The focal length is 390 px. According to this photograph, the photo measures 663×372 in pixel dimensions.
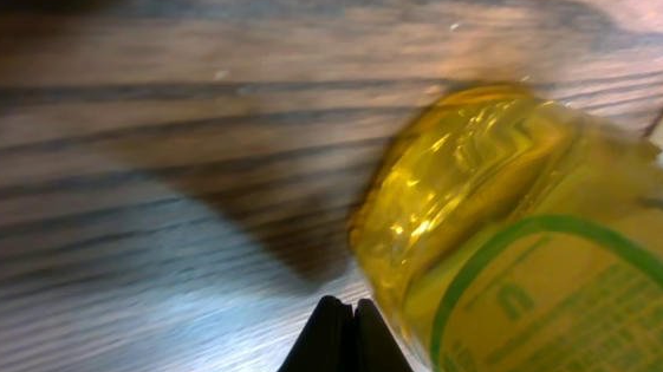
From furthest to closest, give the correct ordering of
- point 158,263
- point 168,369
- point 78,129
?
point 168,369, point 158,263, point 78,129

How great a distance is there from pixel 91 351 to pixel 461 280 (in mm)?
69

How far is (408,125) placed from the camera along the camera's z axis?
2.56 inches

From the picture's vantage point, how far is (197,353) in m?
0.095

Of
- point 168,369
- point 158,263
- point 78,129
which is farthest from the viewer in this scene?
point 168,369

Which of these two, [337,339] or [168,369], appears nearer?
[337,339]

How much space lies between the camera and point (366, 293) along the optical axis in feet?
0.372

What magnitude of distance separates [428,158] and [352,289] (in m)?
0.054

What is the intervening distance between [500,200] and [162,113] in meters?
0.051

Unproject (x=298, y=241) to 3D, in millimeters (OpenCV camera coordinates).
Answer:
(-6, 11, 77)

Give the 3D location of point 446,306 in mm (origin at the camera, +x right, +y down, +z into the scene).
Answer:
(19, 20, 63)

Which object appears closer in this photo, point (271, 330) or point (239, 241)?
point (239, 241)

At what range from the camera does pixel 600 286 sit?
50mm

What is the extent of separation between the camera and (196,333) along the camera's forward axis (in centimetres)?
8.7

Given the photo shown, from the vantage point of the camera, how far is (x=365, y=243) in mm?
79

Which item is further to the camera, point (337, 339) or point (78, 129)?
point (337, 339)

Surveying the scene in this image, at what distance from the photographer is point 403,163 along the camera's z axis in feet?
0.229

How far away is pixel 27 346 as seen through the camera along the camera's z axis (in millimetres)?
64

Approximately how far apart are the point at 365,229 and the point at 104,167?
0.048m

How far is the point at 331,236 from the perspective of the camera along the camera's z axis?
8.1 centimetres

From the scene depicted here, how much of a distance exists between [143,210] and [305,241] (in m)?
0.033

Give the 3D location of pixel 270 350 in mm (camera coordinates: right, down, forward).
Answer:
(-18, 48, 114)

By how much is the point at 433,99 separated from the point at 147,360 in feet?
0.267
